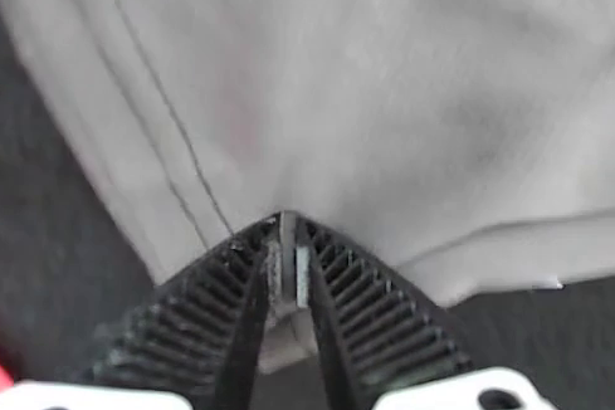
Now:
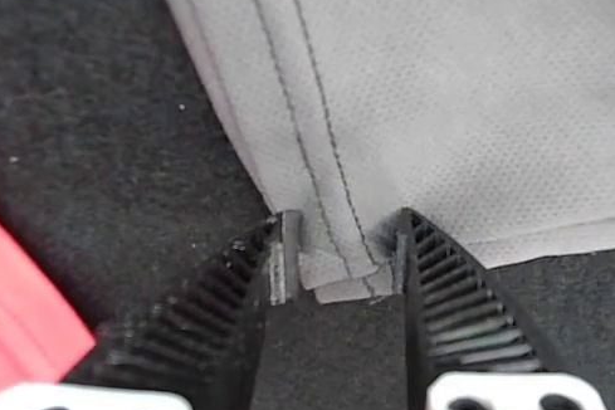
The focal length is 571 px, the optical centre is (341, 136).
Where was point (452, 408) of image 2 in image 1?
on the gripper
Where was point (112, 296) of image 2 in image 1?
hidden
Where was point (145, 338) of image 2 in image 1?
on the gripper
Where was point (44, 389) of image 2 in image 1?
on the gripper
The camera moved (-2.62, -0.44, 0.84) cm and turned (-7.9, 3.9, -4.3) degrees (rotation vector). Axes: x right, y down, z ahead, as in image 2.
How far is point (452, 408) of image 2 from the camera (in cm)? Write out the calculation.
Same point in image 1: it moves with the camera, so can't triangulate
Depth by eye ≈ 7.5 cm
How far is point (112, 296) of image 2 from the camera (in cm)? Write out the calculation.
Same point in image 1: hidden, so can't triangulate
Depth by eye ≈ 16.3 cm
